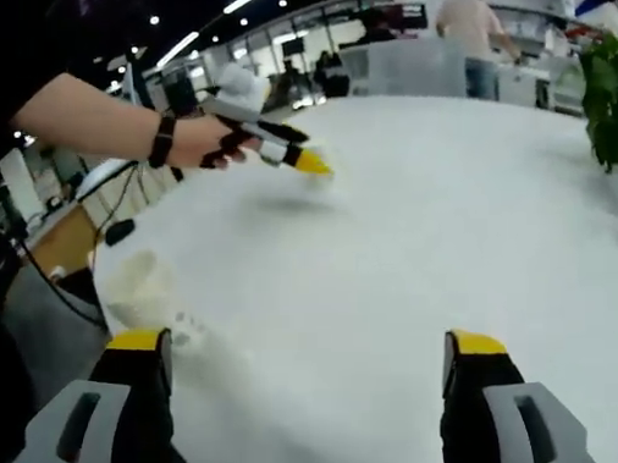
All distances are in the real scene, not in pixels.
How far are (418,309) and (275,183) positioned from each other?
1.242ft

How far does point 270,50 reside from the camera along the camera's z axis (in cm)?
480.1

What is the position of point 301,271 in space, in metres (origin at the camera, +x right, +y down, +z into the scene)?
(-0.009, 0.048, 0.306)

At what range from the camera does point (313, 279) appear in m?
0.292

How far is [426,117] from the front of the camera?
25.56 inches

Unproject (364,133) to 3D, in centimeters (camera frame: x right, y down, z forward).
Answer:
(14.7, -25.5, 63.8)

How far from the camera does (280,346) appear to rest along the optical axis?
0.759 ft

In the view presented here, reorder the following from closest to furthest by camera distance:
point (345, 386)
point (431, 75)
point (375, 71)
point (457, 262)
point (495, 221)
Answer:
point (345, 386)
point (457, 262)
point (495, 221)
point (431, 75)
point (375, 71)

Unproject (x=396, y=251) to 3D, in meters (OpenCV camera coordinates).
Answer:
(0.103, 0.024, 0.293)

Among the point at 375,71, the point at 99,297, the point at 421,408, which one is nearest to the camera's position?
the point at 421,408

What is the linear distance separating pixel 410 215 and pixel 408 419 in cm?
25.7

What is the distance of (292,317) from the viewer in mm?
257

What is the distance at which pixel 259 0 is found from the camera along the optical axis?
3.738m

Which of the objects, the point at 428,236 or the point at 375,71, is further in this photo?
the point at 375,71

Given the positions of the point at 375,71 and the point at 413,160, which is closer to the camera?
the point at 413,160

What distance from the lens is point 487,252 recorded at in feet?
0.812

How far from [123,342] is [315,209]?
1.136 ft

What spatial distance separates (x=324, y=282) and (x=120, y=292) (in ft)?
0.695

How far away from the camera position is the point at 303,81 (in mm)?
5037

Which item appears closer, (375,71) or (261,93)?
(261,93)

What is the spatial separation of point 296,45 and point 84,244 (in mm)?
4444

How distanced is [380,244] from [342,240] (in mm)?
50

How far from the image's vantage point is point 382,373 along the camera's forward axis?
186 millimetres
